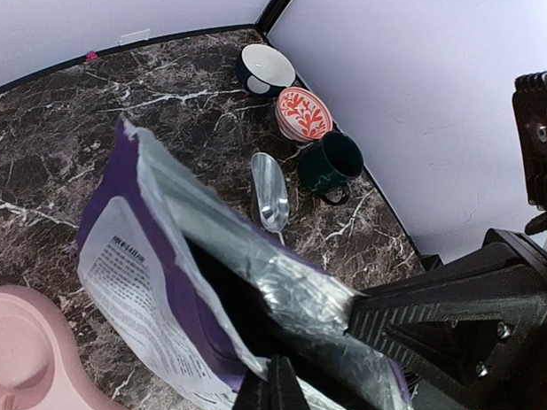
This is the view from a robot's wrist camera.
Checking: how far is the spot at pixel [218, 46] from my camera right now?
56.8 centimeters

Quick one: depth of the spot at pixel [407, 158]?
61.9 centimeters

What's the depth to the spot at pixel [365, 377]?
11.6 centimeters

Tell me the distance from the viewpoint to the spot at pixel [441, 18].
43.1 centimeters

